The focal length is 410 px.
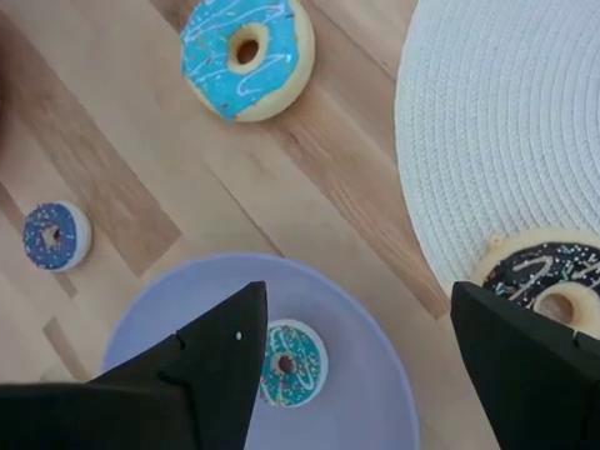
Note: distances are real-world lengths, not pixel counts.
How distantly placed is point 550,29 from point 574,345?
0.699 feet

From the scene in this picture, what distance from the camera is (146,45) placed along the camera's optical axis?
290 millimetres

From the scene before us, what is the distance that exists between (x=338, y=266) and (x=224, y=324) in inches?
6.59

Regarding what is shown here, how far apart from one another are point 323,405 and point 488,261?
124 millimetres

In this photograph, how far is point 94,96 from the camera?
0.986 feet

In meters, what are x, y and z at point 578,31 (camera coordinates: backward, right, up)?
(-0.210, 0.149, 0.103)

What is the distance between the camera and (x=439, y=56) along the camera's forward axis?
23.0 centimetres

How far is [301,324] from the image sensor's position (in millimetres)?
236

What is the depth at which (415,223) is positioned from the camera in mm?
230

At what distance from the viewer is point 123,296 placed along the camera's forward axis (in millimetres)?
286

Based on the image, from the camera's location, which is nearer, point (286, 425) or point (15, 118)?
point (286, 425)

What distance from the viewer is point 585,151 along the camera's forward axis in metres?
0.207

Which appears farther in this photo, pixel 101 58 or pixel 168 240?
pixel 101 58

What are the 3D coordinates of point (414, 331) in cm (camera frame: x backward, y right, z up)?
(-22.9, 6.5, -6.1)

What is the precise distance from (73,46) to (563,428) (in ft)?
1.182

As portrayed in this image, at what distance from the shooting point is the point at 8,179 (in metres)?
0.321

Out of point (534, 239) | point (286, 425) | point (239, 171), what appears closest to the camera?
point (534, 239)

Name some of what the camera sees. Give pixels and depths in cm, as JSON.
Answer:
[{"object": "chocolate donut", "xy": [564, 298], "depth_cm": 18.6}, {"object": "tiny teal donut", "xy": [286, 363], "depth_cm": 23.1}]
